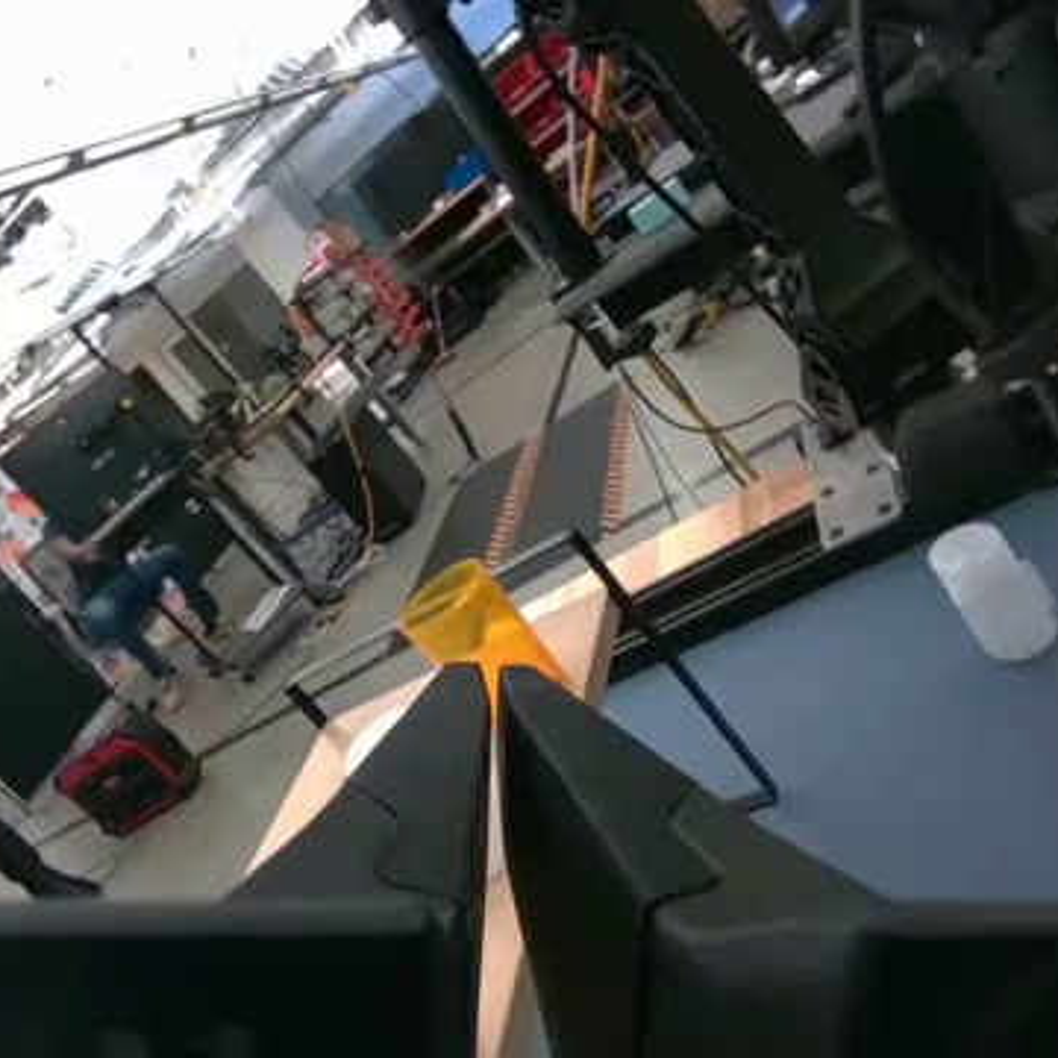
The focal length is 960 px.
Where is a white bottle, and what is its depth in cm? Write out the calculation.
Position in the image: (994, 586)
Opposite edges: (958, 529), (1037, 653)
Apparent size = √((1037 − 958)² + (653 − 529)²) = 147 px
Physical size ≈ 6.7 cm
Distance = focal length × physical size / apparent size = 960 × 6.7 / 147 = 43.8 cm
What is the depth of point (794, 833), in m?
0.451
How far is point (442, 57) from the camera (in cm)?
86.9
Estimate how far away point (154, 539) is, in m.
3.961
